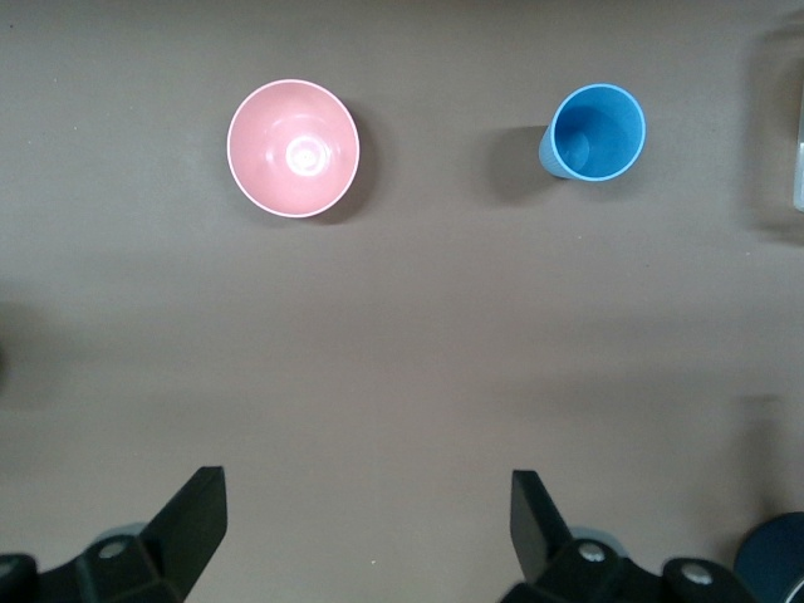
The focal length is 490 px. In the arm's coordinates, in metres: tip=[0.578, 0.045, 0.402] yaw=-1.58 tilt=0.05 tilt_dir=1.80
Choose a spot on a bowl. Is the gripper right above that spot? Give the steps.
Bowl: at (292, 143)
Spot straight below the gripper: (410, 310)
Offset right in the picture ≈ -0.127 m
Offset up in the picture ≈ 0.187 m
Picture right, in the arm's axes = (cos(yaw), sin(yaw)) = (cos(-1.58), sin(-1.58)) = (-0.009, -1.000)
Picture up, in the arm's axes = (-sin(yaw), cos(yaw)) = (1.000, -0.009)
Move = offset right × picture right + offset up × picture up = -0.127 × (-0.009, -1.000) + 0.187 × (1.000, -0.009) = (0.188, 0.125) m
Target = tip + move = (0.578, 0.045) + (0.188, 0.125) = (0.766, 0.170) m
Length of the move = √(0.188² + 0.125²) = 0.226 m
Lined up (within 0.02 m)? 0.226 ≥ 0.02, so no
